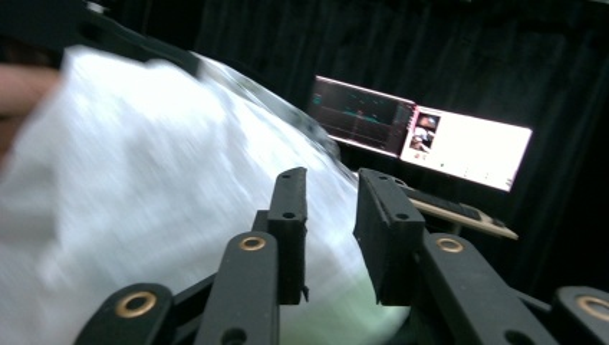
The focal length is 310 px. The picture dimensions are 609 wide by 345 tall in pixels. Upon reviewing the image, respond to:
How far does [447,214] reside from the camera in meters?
1.432

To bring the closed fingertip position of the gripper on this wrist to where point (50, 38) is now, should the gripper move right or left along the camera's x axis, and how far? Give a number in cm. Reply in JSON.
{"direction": "left", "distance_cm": 12.5}

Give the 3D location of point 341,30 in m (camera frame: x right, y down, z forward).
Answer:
(0.249, -0.944, 2.076)

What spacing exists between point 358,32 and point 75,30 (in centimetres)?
214.0

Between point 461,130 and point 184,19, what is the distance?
58.50 inches

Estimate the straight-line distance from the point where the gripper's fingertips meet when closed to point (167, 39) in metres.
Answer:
1.532

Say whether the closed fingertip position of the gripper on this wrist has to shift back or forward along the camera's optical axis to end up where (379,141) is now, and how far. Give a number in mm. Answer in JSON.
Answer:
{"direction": "forward", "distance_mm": 1740}

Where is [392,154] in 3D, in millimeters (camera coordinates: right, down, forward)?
(526, -106, 1847)

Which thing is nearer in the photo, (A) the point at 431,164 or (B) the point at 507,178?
(B) the point at 507,178

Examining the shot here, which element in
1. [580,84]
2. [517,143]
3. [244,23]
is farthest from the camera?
[244,23]

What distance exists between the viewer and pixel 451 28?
1922 millimetres

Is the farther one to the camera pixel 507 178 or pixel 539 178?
pixel 539 178

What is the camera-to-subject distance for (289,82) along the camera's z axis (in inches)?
85.73

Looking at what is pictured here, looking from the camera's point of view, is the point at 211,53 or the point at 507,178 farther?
the point at 211,53

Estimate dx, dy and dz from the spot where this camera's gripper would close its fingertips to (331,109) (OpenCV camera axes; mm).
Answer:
(155, -383, 1771)

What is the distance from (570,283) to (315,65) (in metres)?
1.753

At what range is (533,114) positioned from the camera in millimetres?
1851

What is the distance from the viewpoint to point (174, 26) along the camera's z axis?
1369 mm

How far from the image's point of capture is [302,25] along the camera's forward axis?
2136mm

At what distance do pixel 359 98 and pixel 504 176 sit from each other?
875 mm

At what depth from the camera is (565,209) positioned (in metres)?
1.072

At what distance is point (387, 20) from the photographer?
2.008 meters

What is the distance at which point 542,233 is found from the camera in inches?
73.38

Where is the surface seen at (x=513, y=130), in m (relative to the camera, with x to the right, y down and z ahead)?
(1.066, -0.215, 1.576)

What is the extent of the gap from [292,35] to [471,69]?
1185 mm

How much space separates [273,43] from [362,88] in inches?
30.44

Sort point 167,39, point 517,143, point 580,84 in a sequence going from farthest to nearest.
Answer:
point 580,84 → point 517,143 → point 167,39
